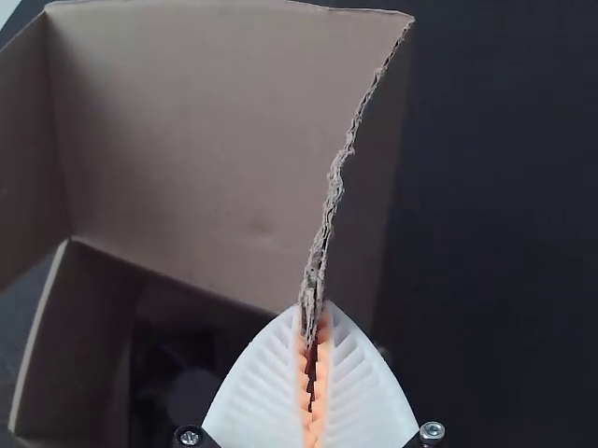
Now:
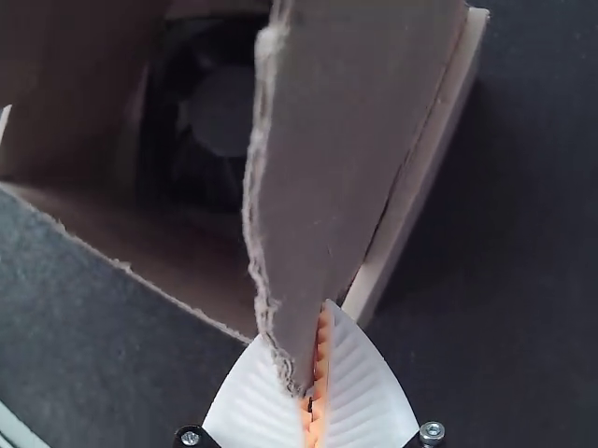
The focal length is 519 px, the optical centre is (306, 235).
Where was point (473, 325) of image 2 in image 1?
out of view
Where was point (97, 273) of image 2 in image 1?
out of view
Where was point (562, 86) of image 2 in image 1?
[475, 380]
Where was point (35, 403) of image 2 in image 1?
out of view
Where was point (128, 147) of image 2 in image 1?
[117, 416]
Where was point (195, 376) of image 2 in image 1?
out of view
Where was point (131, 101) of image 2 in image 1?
[118, 379]
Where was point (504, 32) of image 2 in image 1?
[427, 339]
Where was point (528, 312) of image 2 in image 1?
out of view
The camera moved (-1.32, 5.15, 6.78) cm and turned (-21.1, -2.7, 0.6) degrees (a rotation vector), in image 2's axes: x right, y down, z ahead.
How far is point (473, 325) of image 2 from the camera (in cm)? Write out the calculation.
Match in image 1: out of view, so can't triangulate
Depth by eye ≈ 22.3 cm
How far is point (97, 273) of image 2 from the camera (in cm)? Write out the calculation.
Match in image 1: out of view, so can't triangulate
Depth by eye ≈ 27.7 cm
